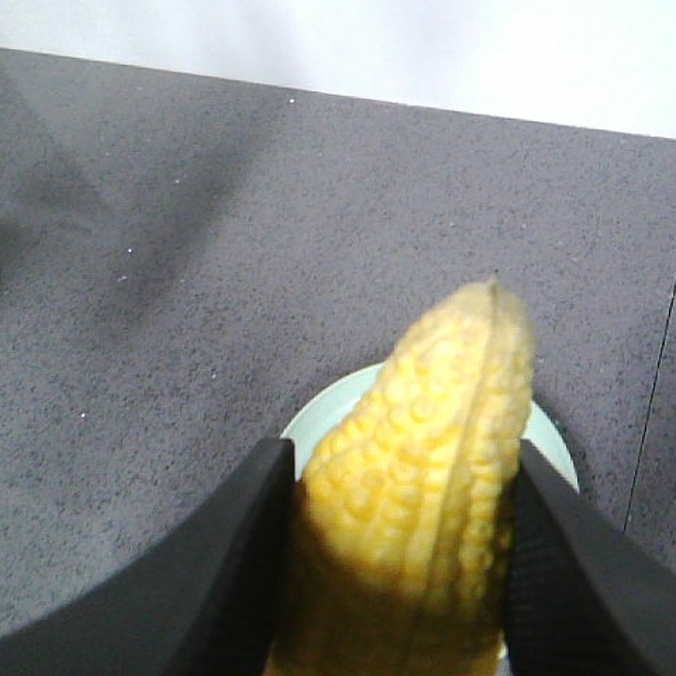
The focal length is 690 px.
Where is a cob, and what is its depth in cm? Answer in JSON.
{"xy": [400, 531], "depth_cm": 10.6}
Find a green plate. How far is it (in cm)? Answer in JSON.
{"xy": [324, 411], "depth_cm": 47.3}
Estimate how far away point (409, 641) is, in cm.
10.6
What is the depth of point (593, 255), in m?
0.540
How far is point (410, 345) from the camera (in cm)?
11.5
